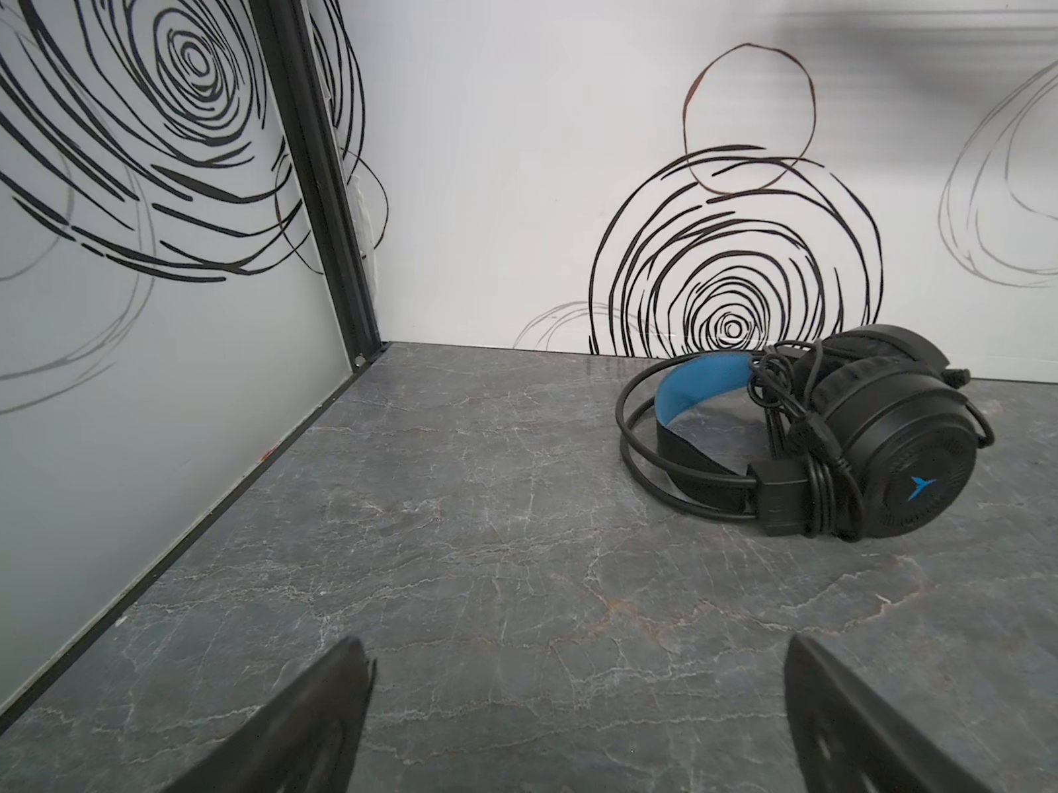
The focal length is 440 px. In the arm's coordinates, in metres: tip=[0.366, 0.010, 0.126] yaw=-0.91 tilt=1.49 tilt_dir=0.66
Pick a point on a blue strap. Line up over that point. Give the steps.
Blue strap: at (717, 373)
Where the gripper would land: below the picture
Gap right in the picture ≈ 0.123 m
Gap up in the picture ≈ 0.282 m
Picture right, in the arm's axes = (cos(yaw), sin(yaw)) = (cos(-0.91), sin(-0.91)) = (0.614, -0.790)
Picture up, in the arm's axes = (-sin(yaw), cos(yaw)) = (0.790, 0.614)
Move = gap right · picture right + gap up · picture up = 0.123 · (0.614, -0.790) + 0.282 · (0.790, 0.614) = (0.298, 0.076) m
Goal = tip + move = (0.366, 0.010) + (0.298, 0.076) = (0.664, 0.086) m
Length of the move = √(0.298² + 0.076²) = 0.308 m
Already lined up (within 0.02 m)? 0.308 ≥ 0.02, so no
